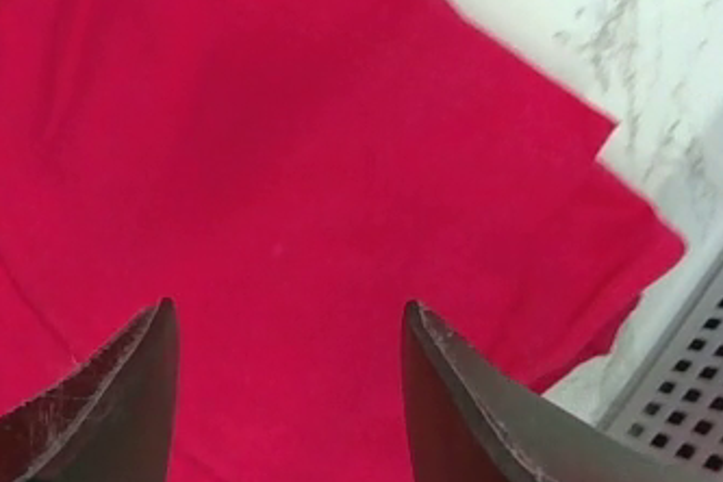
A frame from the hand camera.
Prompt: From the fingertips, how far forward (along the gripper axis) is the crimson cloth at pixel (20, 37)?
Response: 9.3 centimeters

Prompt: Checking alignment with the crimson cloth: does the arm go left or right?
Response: left

